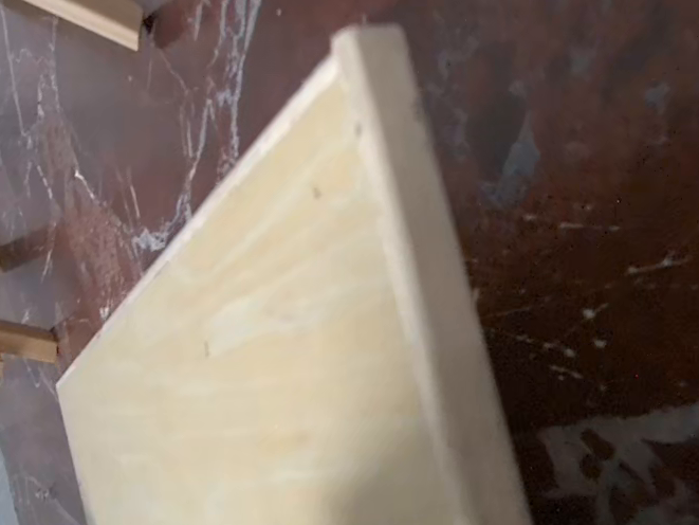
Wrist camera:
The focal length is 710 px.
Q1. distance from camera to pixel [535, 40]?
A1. 0.127 m.

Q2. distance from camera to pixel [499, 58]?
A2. 0.134 m.

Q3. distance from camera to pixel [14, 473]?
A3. 0.733 m.

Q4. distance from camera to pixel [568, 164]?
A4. 0.124 m.

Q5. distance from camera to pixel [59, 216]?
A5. 0.435 m.

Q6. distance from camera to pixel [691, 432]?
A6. 0.110 m.

